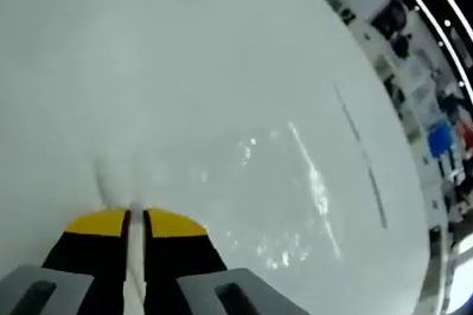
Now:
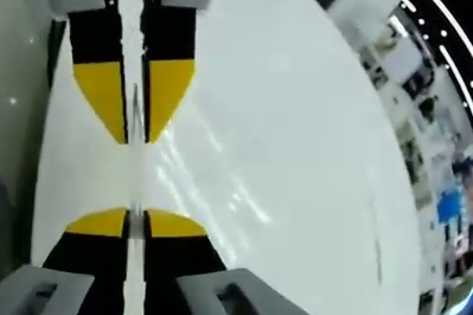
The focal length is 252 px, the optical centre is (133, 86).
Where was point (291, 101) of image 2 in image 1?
[219, 7]
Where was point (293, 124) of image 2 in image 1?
[223, 29]
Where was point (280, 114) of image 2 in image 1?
[202, 17]
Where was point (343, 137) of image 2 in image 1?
[303, 52]
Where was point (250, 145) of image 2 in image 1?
[151, 45]
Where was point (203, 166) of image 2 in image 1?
[69, 67]
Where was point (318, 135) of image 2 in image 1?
[264, 44]
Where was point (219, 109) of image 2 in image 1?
[105, 9]
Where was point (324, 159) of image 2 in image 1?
[277, 70]
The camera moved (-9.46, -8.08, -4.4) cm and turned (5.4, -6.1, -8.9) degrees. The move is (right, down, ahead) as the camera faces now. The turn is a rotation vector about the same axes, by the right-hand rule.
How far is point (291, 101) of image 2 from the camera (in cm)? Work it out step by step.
Same point in image 1: (219, 7)
Lens distortion: too large to triangulate
Depth ≈ 35.6 cm
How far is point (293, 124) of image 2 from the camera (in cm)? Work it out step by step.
Same point in image 1: (223, 29)
Lens distortion: too large to triangulate
Depth ≈ 32.3 cm
